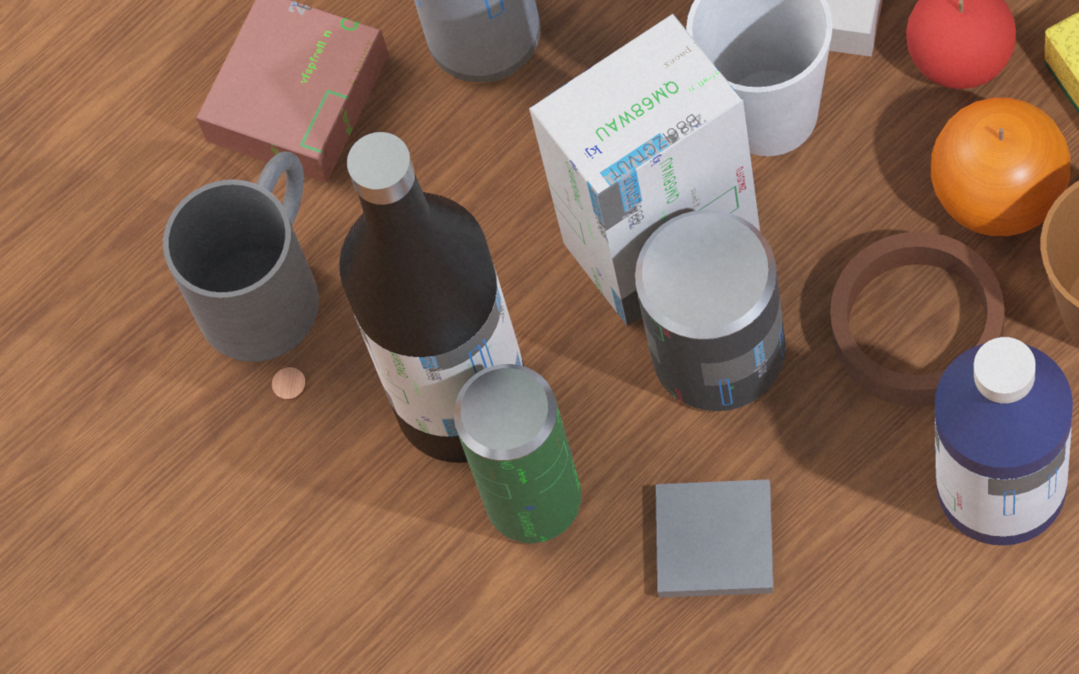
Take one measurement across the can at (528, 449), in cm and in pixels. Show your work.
True size ≈ 5.2 cm
Opposite edges: (471, 471), (565, 436)
Apparent size = √((565 - 471)² + (471 - 436)²) = 100 px
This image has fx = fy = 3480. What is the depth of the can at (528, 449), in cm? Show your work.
Distance from the camera = focal length · true size / apparent size = 3480 · 5.2 / 100 = 181.0 cm
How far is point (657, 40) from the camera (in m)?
1.806
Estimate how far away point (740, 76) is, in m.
1.974
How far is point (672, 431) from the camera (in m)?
1.902
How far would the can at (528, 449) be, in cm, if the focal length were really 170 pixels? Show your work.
Distance from the camera = focal length · true size / apparent size = 170 · 5.2 / 100 = 8.8 cm
